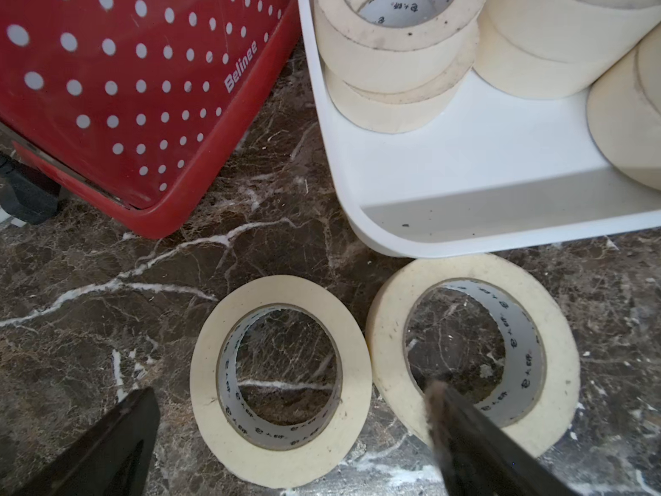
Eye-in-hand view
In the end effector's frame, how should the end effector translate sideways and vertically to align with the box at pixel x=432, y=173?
115 mm to the right and 28 mm up.
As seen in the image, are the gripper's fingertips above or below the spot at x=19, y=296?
Below.
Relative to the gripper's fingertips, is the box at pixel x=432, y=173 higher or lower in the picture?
Higher.
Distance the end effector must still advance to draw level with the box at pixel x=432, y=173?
Approximately 171 mm.
